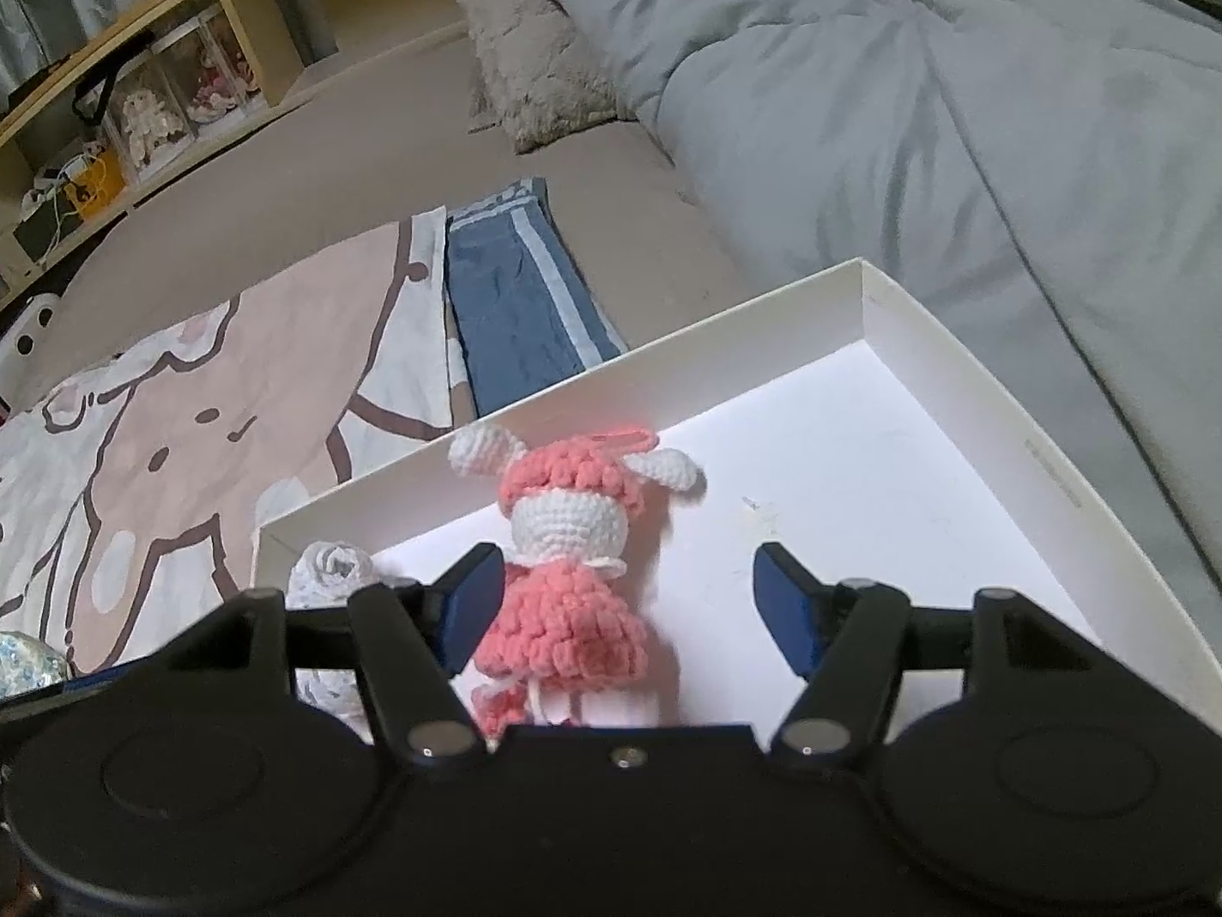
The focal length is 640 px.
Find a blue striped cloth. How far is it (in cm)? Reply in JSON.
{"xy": [532, 325], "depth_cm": 37.9}
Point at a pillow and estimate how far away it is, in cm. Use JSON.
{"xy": [546, 85], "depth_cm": 57.1}
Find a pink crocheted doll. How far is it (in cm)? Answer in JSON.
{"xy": [560, 640], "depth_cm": 19.4}
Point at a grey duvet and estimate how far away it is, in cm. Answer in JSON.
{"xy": [875, 20], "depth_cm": 33.7}
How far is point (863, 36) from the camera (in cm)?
33.4
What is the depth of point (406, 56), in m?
0.839
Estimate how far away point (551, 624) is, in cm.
19.7
